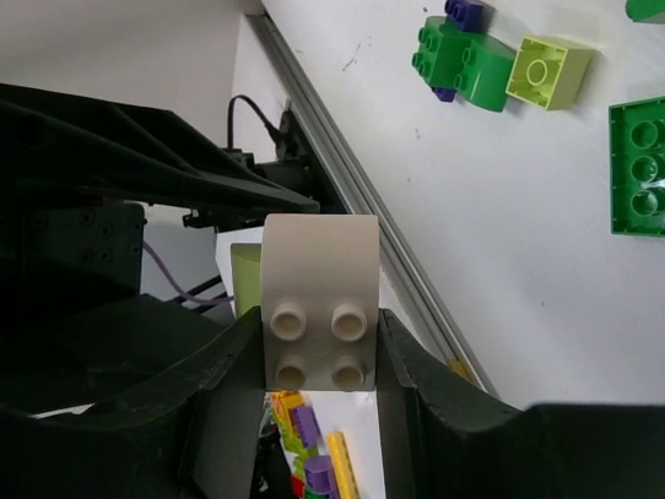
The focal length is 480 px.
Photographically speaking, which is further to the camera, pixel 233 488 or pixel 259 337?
pixel 259 337

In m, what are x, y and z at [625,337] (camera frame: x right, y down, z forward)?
(0.159, 0.048, 0.256)

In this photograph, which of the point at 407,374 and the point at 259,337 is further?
the point at 259,337

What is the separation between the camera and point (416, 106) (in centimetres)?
38.2

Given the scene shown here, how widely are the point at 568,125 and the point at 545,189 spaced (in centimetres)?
4.0

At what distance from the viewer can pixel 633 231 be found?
23.1 centimetres

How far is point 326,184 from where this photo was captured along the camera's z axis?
542 millimetres

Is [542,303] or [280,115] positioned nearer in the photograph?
[542,303]

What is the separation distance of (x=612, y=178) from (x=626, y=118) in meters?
0.029

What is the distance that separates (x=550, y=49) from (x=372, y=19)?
21.0 cm

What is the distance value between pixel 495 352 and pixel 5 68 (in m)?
0.678

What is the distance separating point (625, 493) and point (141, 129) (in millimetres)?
152

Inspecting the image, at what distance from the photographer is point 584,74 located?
25.1cm

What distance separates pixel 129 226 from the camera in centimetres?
18.9

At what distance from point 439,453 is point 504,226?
0.974ft

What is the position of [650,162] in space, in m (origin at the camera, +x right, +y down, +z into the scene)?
(0.150, -0.041, 0.222)

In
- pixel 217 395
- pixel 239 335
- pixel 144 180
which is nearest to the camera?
pixel 217 395

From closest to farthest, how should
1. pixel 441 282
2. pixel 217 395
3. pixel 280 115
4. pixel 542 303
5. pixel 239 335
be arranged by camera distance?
pixel 217 395, pixel 239 335, pixel 542 303, pixel 441 282, pixel 280 115

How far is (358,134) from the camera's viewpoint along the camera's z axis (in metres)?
0.470

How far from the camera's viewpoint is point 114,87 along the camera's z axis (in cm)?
70.3

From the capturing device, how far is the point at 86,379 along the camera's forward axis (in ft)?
0.502

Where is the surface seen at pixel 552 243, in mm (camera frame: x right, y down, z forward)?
(133, -4, 288)

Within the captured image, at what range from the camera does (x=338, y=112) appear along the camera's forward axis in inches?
19.68
